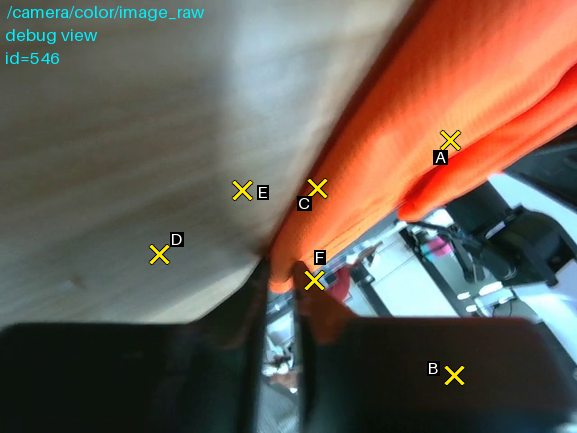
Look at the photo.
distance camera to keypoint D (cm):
7.1
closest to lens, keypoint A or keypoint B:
keypoint B
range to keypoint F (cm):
11.2
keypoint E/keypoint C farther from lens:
keypoint C
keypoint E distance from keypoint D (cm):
2.2
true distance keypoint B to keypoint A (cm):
10.0
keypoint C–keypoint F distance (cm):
3.4
